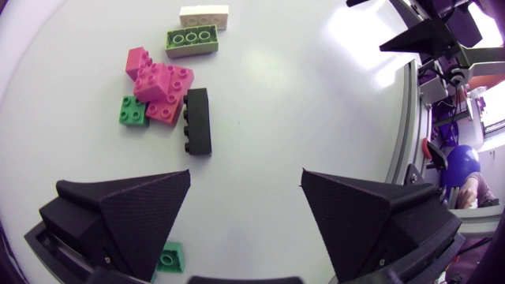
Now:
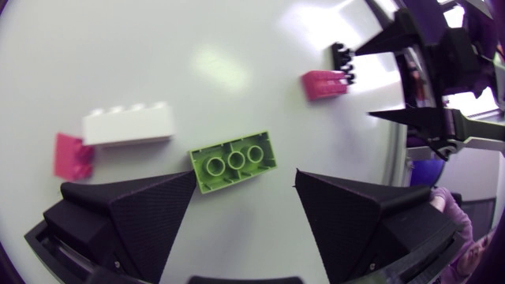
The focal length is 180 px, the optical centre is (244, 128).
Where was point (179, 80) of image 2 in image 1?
[233, 8]
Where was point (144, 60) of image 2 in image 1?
[212, 0]
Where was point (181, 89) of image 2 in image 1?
[234, 11]
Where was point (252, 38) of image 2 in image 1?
out of view
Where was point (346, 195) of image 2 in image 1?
on the gripper
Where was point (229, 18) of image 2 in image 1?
out of view
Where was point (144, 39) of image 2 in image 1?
out of view
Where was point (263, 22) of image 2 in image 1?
out of view
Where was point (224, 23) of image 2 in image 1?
out of view
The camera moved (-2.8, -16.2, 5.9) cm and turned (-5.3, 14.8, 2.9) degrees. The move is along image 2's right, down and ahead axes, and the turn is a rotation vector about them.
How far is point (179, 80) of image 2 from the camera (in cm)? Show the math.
In image 1: (233, 8)
Lens distortion: too large to triangulate
Estimated depth ≈ 14.3 cm
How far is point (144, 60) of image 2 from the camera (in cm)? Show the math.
In image 1: (212, 0)
Lens distortion: too large to triangulate
Estimated depth ≈ 13.2 cm
